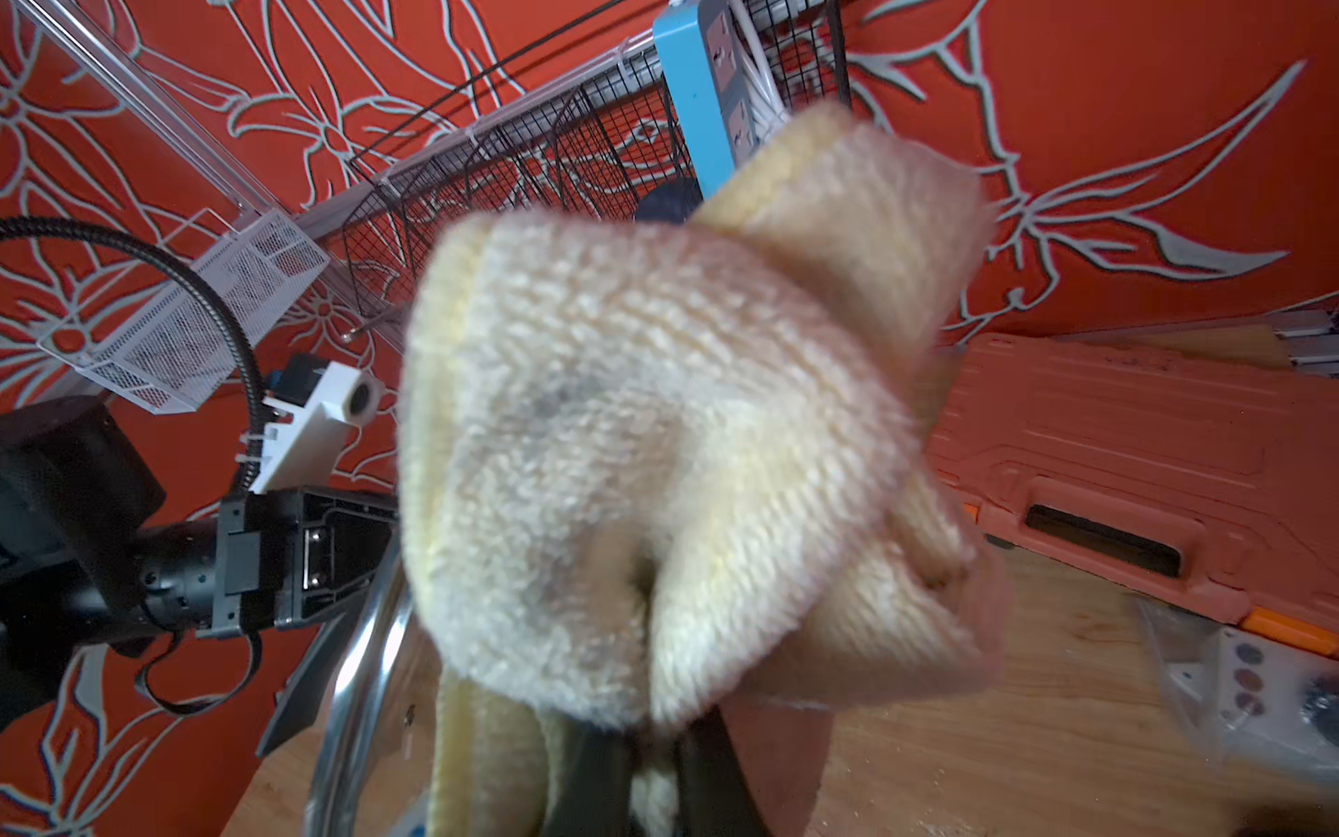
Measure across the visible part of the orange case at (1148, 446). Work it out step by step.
Real size ~ 19.1 cm
Edge pixels: (1125, 585), (1165, 350)
Apparent size = sqrt((1165 - 1125)**2 + (585 - 350)**2) = 238 px
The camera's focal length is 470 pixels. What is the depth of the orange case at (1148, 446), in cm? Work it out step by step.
Depth = focal length * real size / apparent size = 470 * 19.1 / 238 = 37.7 cm
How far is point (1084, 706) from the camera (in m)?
0.340
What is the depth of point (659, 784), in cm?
6.2
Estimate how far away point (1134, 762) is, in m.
0.316
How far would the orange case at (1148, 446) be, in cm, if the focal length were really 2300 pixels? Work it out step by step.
Depth = focal length * real size / apparent size = 2300 * 19.1 / 238 = 184.6 cm
